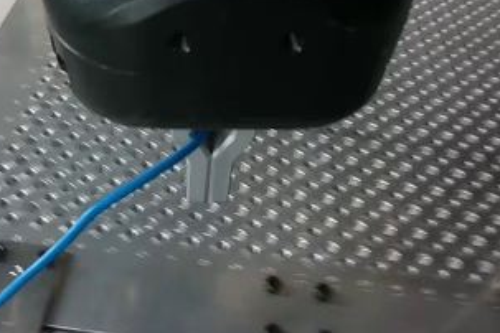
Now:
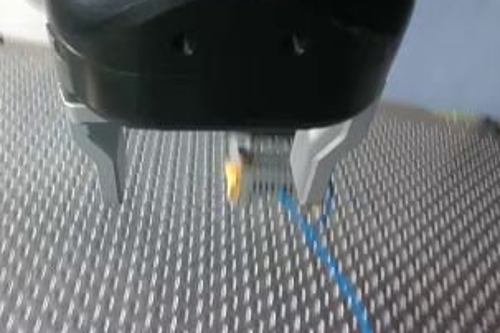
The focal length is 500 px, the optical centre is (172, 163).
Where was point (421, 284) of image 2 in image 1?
out of view
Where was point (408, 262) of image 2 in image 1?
out of view
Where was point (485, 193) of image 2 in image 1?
out of view
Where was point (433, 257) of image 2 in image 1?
out of view
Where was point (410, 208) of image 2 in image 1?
out of view
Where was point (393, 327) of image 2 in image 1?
out of view
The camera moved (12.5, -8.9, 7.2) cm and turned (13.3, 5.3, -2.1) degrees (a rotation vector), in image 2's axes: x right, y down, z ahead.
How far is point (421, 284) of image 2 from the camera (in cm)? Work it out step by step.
Same point in image 1: out of view, so can't triangulate
Estimated depth: about 46.6 cm
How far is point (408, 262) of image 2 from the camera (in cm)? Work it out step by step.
Same point in image 1: out of view, so can't triangulate
Estimated depth: about 48.6 cm
